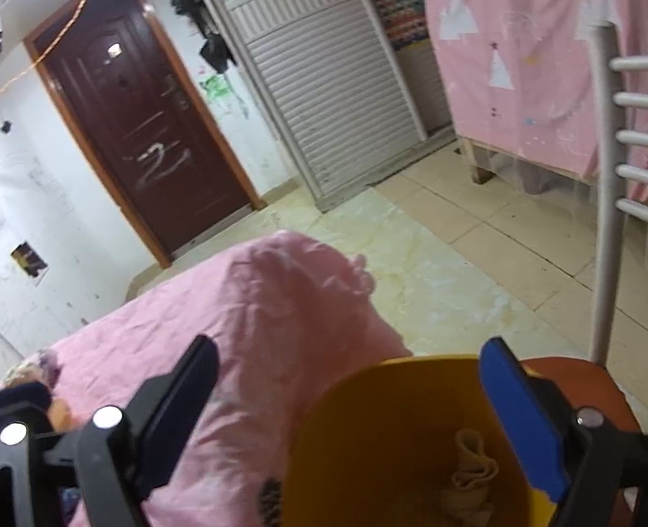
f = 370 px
Could you work out the distance between the crumpled beige paper at column 472, row 477 and pixel column 484, row 73? Answer in a sentence.
The crumpled beige paper at column 472, row 477 and pixel column 484, row 73 sit about 128.7 cm from each other.
Need depth of the crumpled beige paper at column 472, row 477 from the camera. Answer in a sentence.
The depth of the crumpled beige paper at column 472, row 477 is 33.3 cm.
Distance from camera: which is greater, pixel column 484, row 73 or the bin at column 342, row 470? Answer in a sentence.
Of pixel column 484, row 73 and the bin at column 342, row 470, the one sitting further away is pixel column 484, row 73.
In this picture, how far from the camera is pixel column 263, row 208? Answer in a sentence.
From the viewpoint of this photo, pixel column 263, row 208 is 255.8 cm away.
Pixel column 190, row 463 or pixel column 194, row 399, farther from camera? Answer in a sentence.
Comparing how far pixel column 190, row 463 and pixel column 194, row 399 are from the camera, the farther is pixel column 190, row 463.
How much distance separates the camera from pixel column 604, row 146? Answer in a sentence.
Pixel column 604, row 146 appears at a camera distance of 26.7 cm.
Is pixel column 155, row 273 or is pixel column 60, row 272 the farther one from the camera? Answer in a sentence.
Comparing how far pixel column 155, row 273 and pixel column 60, row 272 are from the camera, the farther is pixel column 155, row 273.
How long would a straight line from the bin at column 342, row 470 to pixel column 60, row 272 be? Answer in a sentence.
The vector from the bin at column 342, row 470 to pixel column 60, row 272 has a length of 209.3 cm.
